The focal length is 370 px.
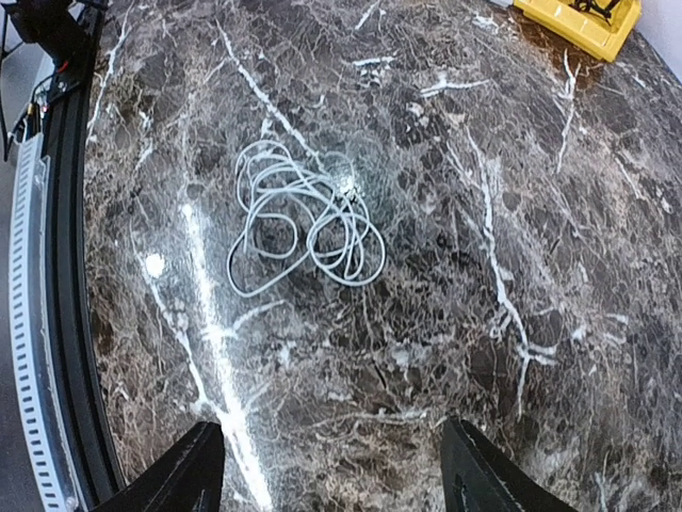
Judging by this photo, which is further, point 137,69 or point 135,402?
point 137,69

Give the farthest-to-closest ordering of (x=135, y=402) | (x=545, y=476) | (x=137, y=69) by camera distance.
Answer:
(x=137, y=69) → (x=135, y=402) → (x=545, y=476)

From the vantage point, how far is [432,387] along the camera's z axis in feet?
0.752

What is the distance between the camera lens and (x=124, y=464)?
0.234 meters

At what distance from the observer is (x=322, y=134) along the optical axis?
29.3cm

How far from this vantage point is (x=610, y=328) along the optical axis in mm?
221

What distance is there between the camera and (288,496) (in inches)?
8.59

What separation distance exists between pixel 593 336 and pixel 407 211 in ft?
0.570

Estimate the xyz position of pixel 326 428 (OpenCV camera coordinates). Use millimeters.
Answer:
(-3, 116, 230)

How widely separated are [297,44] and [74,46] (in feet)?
1.094

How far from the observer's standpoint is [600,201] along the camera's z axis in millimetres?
248

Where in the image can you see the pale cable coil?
[315, 198]

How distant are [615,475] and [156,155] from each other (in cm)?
48.4

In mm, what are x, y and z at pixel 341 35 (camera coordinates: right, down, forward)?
(11, -225, 326)

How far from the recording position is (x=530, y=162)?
265mm

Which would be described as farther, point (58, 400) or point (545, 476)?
point (58, 400)

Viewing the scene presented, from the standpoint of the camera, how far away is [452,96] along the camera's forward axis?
0.290 meters

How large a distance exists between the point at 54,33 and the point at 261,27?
0.967 ft
